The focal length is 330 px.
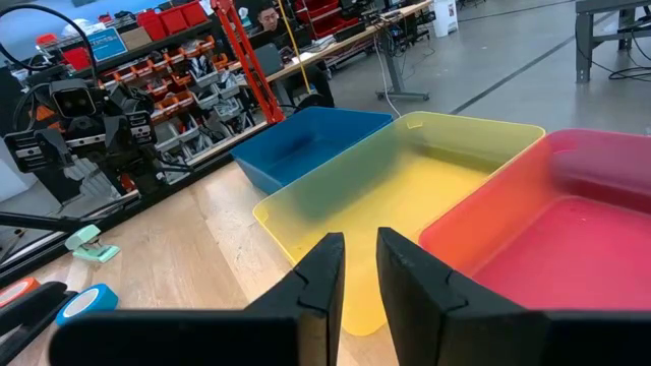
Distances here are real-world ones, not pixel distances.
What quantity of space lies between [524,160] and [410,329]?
10.47 inches

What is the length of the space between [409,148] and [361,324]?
270 mm

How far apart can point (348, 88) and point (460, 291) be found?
4809 millimetres

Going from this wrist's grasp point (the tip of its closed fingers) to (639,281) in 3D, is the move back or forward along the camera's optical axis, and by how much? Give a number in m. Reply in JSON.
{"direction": "forward", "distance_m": 0.118}

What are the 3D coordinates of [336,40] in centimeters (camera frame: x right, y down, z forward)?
(10.4, -125.9, 284.3)

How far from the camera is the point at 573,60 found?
2.895m

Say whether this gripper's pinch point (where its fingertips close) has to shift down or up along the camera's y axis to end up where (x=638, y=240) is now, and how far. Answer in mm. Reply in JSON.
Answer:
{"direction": "down", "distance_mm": 24}

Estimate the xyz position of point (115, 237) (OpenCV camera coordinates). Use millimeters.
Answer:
(-406, 101, 636)

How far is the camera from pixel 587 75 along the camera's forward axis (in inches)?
98.31

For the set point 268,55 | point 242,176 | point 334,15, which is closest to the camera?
point 242,176

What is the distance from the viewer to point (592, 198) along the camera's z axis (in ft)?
0.985

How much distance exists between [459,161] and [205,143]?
7.765ft

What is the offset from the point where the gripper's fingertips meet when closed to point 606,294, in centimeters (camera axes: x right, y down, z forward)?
(18.7, 5.8, 11.8)

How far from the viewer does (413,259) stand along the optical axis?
0.079m

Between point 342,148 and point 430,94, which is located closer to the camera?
point 342,148

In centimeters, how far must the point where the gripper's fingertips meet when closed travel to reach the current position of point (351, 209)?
31.5

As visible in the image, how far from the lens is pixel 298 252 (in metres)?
0.388

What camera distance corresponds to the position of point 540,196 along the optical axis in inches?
12.20

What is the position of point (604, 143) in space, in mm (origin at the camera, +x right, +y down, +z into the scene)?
(237, -35, 274)

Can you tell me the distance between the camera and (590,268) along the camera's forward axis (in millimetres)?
246

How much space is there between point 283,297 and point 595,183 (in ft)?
1.126

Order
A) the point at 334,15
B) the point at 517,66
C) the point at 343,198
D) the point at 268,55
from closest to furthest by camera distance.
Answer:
the point at 343,198 → the point at 268,55 → the point at 517,66 → the point at 334,15

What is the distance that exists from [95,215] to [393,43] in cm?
333.0

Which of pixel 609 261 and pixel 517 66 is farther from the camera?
pixel 517 66

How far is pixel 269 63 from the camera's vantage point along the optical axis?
2.460 metres

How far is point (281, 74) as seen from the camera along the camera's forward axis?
2496mm

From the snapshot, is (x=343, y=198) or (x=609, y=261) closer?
(x=609, y=261)
